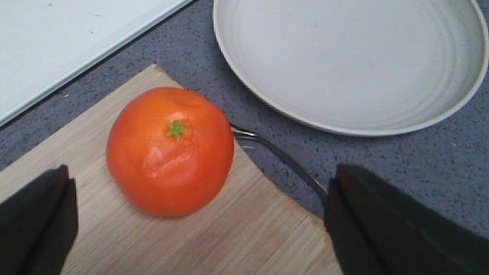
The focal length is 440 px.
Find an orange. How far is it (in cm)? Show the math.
Location: (169, 146)
Opposite edges: (136, 204), (204, 98)
Apparent span = sqrt((204 - 136)^2 + (204 - 98)^2) = 126 px
Real span: about 6.9 cm
Depth = focal length * real span / apparent span = 440 * 6.9 / 126 = 24.1 cm
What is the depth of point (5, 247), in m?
0.081
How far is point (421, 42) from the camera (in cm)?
33.9
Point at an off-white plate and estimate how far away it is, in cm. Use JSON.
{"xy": [342, 25], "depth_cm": 35.1}
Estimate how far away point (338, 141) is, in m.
0.301
